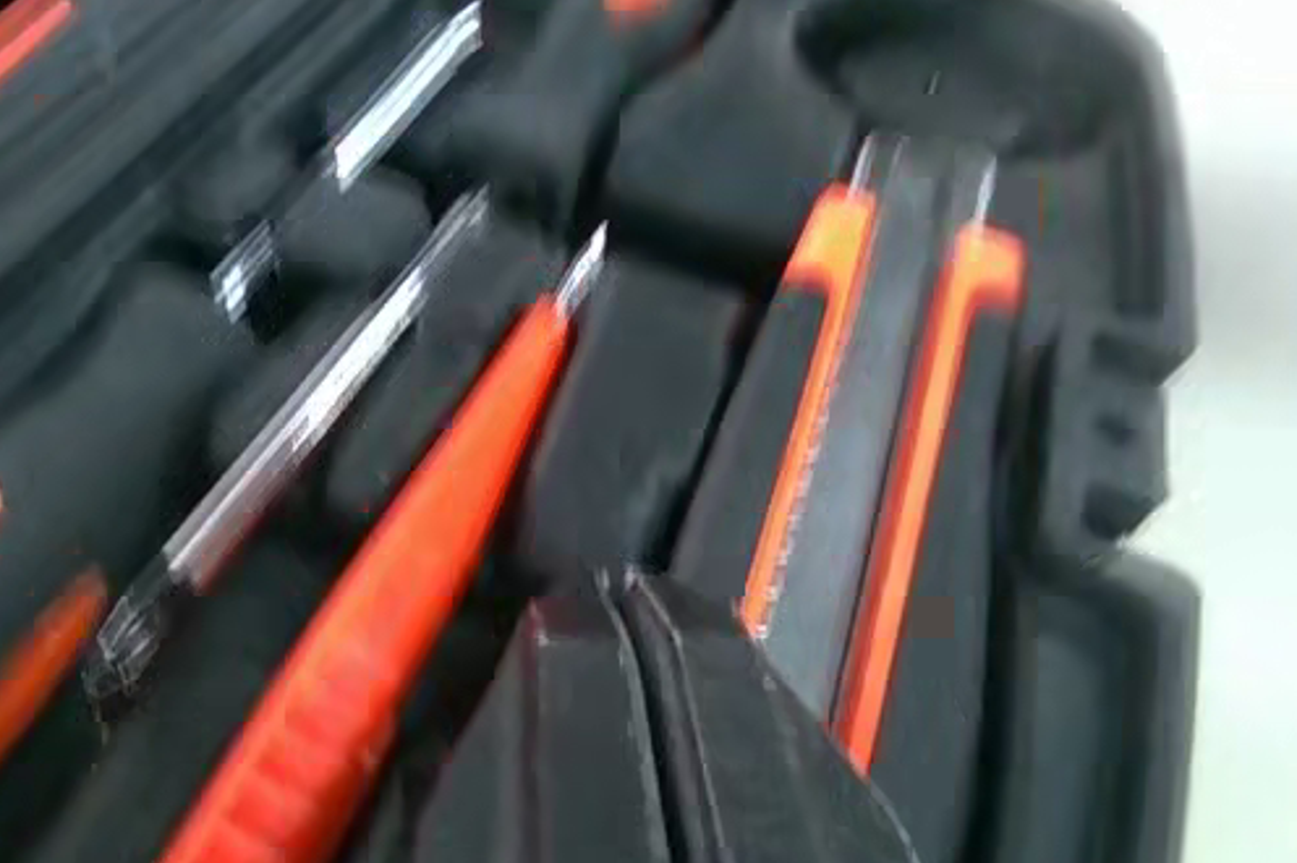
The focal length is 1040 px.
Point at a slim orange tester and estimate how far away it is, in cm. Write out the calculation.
Pixel: (330, 793)
Endpoints: (276, 677), (384, 745)
Apparent size = √((384 − 276)² + (745 − 677)²) = 128 px
Actual size ≈ 1.1 cm
Depth = focal length × actual size ÷ apparent size = 1040 × 1.1 ÷ 128 = 8.9 cm
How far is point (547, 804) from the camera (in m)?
0.060
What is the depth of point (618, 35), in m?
0.164
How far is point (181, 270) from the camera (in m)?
0.130
